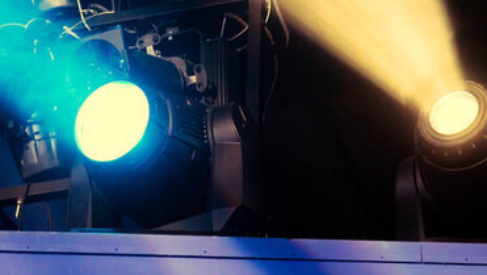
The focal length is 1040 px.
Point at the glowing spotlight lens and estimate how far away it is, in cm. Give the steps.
Position in the image: (112, 121)
Edge pixels: (85, 155), (137, 86)
Size in the image = sqrt((137 - 85)^2 + (155 - 86)^2) = 86 px
Actual size ≈ 19.0 cm
Distance from the camera = focal length * actual size / size in the image = 1040 * 19.0 / 86 = 229.8 cm
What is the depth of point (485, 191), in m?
2.158
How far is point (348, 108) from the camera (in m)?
3.008
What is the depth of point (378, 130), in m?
2.945
